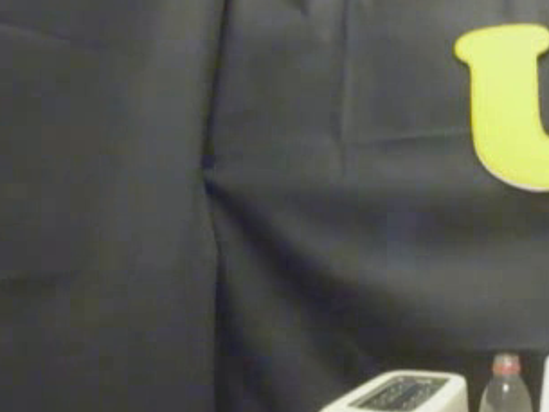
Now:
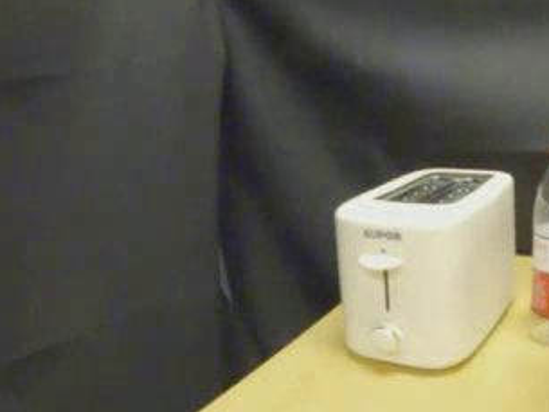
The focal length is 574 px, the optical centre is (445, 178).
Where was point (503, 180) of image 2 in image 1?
[457, 384]
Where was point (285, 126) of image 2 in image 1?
[271, 318]
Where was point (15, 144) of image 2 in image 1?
[39, 333]
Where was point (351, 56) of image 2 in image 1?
[329, 261]
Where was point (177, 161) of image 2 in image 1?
[177, 346]
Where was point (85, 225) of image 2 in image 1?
[99, 401]
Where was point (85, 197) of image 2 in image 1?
[99, 378]
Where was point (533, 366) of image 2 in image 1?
out of view
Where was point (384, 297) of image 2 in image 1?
out of view
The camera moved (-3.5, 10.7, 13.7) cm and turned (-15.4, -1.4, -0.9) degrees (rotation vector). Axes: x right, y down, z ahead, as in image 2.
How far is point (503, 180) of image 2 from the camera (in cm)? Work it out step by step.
Match in image 1: (457, 384)
Lens distortion: too large to triangulate
Depth by eye ~ 65.8 cm
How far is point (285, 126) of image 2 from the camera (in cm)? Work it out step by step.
Match in image 1: (271, 318)
Lens distortion: too large to triangulate
Depth by eye ~ 91.5 cm
